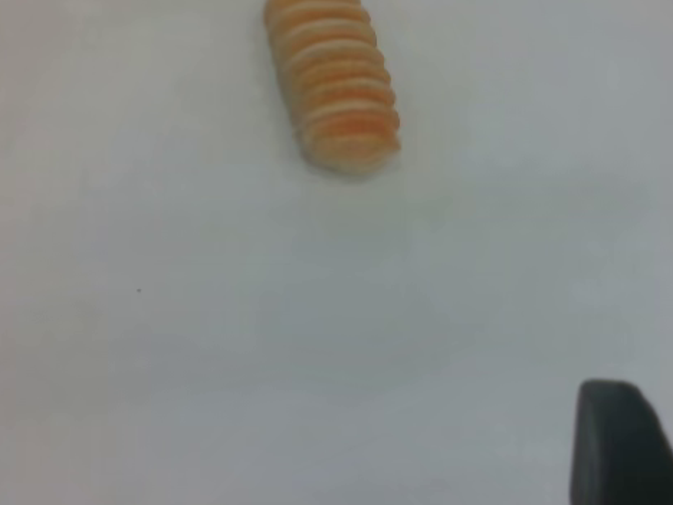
the surface at column 36, row 315 camera distance (millimetres): 468
the surface at column 263, row 256 distance from the surface at column 442, row 156 (millimetres): 124
farther of the surface at column 263, row 256 and the surface at column 10, row 12: surface at column 10, row 12
nearer the camera, the surface at column 309, row 333 or the surface at column 485, row 92: surface at column 309, row 333
the surface at column 383, row 297 z distance from camera (millimetres): 473
depth of the surface at column 442, row 156 (millimetres): 519
distance the surface at column 10, row 12 to the surface at column 36, row 315 (millimetres): 223
